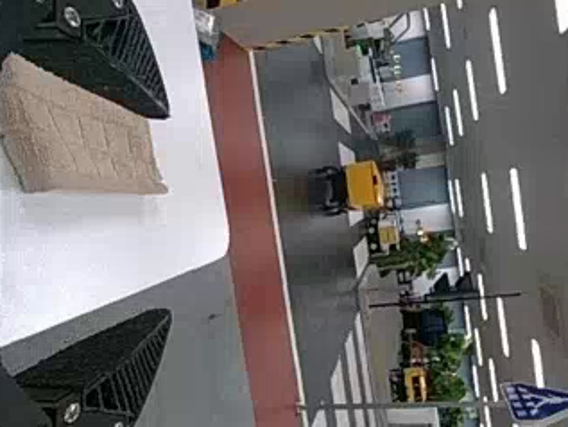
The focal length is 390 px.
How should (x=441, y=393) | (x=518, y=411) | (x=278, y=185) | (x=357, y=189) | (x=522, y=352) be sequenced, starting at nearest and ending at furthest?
(x=518, y=411) < (x=278, y=185) < (x=357, y=189) < (x=522, y=352) < (x=441, y=393)

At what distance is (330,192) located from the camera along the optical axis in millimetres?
4912

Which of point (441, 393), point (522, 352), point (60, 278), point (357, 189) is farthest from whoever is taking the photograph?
point (441, 393)

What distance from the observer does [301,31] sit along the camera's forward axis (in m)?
2.74

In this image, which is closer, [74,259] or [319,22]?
[74,259]

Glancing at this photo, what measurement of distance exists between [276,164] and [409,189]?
35.539 feet

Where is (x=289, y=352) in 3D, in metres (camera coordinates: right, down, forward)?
(0.046, 1.092, 3.068)

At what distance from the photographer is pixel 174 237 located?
45.8 centimetres

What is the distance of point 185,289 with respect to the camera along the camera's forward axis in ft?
6.12

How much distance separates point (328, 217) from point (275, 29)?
9.472ft

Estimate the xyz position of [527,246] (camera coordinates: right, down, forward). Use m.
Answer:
(3.633, 0.498, 5.455)

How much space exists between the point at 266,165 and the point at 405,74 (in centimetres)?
1108.2

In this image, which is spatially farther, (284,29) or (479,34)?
(479,34)

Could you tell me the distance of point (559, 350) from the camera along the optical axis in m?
4.64

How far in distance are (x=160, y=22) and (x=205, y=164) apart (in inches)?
7.17

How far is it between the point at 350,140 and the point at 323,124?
255.4cm

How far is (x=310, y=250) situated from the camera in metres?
4.10

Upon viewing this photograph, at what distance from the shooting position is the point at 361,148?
384.08 inches

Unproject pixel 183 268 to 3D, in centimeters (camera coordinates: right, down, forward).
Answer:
(-11.5, 6.3, 46.3)

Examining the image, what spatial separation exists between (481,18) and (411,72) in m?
6.27

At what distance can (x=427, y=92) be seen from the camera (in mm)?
12440

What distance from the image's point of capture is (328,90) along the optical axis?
6.49 m

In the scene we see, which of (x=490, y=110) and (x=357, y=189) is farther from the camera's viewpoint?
(x=490, y=110)
